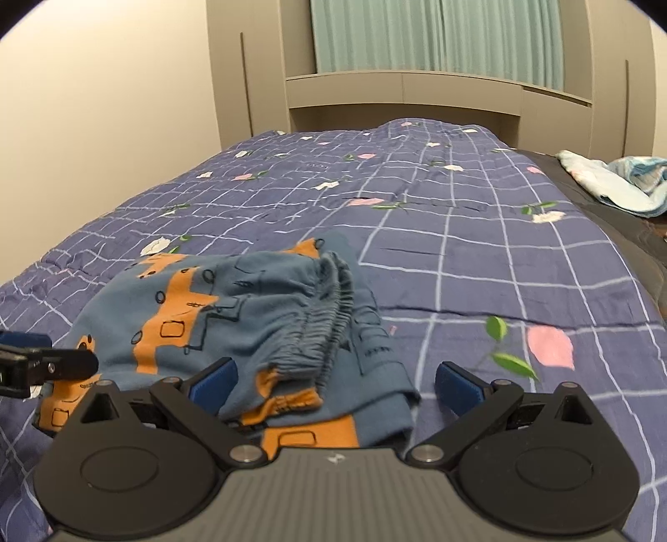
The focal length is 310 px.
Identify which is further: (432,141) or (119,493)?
(432,141)

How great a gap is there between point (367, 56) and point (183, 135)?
1316 millimetres

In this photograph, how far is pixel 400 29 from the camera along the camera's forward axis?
1483 millimetres

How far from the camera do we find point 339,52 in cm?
168.8

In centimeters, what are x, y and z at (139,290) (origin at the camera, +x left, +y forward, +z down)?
(13.7, 18.2, 0.0)

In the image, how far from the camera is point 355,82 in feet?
4.719

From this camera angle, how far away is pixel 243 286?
0.183 m

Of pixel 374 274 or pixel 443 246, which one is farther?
pixel 443 246

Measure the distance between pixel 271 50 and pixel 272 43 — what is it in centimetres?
4.9

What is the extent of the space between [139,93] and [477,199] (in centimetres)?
168.9

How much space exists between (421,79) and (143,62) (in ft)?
4.924

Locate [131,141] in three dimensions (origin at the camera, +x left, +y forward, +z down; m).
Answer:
(1.048, 1.178, -0.754)

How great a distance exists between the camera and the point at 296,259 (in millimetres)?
197

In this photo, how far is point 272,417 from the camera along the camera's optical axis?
134mm

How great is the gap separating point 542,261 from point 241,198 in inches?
17.53

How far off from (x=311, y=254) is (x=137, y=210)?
0.490 meters

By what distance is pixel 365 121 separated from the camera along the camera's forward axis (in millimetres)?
1662

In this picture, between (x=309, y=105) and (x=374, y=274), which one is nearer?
(x=374, y=274)

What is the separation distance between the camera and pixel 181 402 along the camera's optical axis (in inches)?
2.86

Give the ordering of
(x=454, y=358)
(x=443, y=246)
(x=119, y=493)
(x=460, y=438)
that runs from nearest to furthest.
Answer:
1. (x=119, y=493)
2. (x=460, y=438)
3. (x=454, y=358)
4. (x=443, y=246)

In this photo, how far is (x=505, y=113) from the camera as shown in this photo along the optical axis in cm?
129.0

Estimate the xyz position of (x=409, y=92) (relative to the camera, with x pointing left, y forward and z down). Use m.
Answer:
(-0.387, 1.394, -1.070)

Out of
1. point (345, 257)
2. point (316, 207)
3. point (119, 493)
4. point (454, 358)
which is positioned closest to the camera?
point (119, 493)
